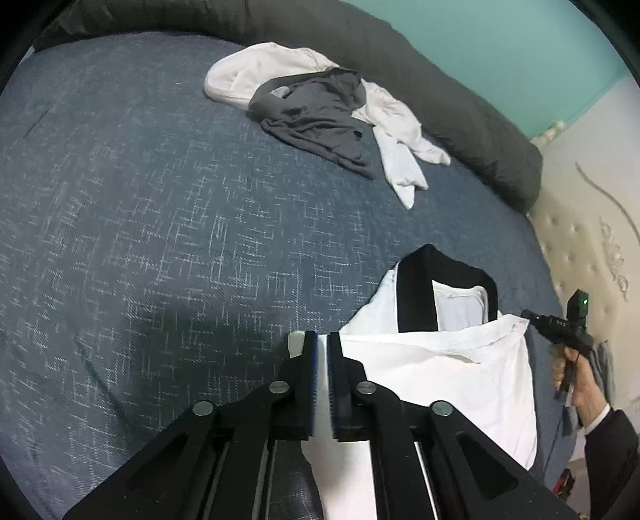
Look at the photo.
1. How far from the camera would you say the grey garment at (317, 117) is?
25.1cm
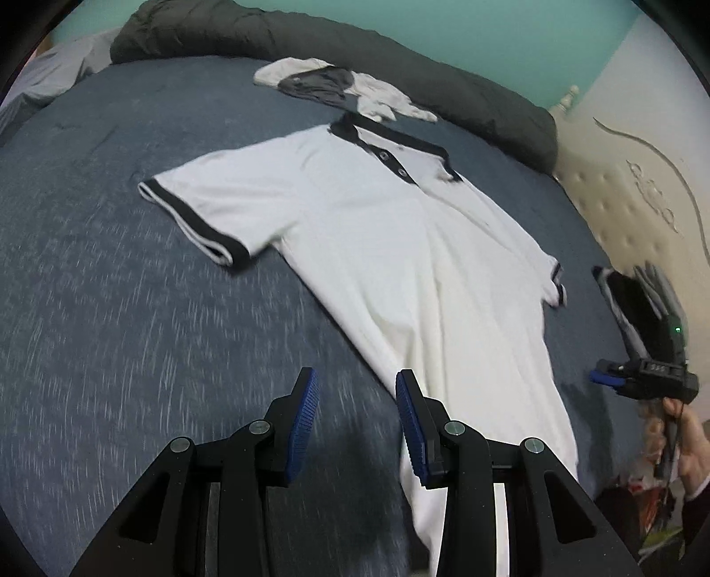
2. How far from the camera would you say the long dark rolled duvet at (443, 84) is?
70.4cm
